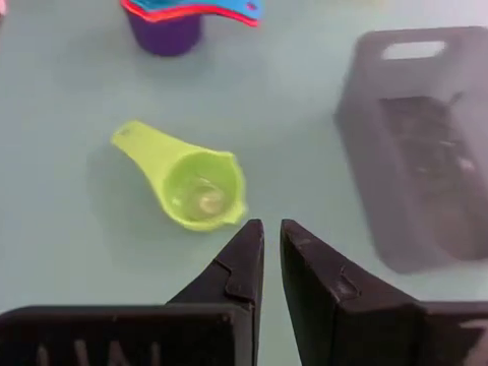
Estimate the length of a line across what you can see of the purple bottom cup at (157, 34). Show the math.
Real size: about 7.0 cm
Endpoints: (133, 33), (200, 37)
Size in the image = sqrt((200 - 133)^2 + (37 - 33)^2) = 67 px
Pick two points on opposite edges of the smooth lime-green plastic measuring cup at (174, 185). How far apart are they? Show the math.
Real size: about 6.2 cm
Endpoints: (165, 212), (189, 144)
Size in the image = sqrt((189 - 165)^2 + (212 - 144)^2) = 72 px
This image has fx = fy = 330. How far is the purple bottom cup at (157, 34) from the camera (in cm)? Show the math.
Depth = focal length * real size / size in the image = 330 * 7.0 / 67 = 34.5 cm
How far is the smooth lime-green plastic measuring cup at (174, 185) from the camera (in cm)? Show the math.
Depth = focal length * real size / size in the image = 330 * 6.2 / 72 = 28.4 cm
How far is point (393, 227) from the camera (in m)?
0.245
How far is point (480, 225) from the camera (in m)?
0.298
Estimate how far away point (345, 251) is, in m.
0.284
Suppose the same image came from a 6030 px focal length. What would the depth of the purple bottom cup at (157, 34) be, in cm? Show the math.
Depth = focal length * real size / size in the image = 6030 * 7.0 / 67 = 630.0 cm
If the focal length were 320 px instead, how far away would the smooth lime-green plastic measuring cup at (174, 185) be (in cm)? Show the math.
Depth = focal length * real size / size in the image = 320 * 6.2 / 72 = 27.6 cm
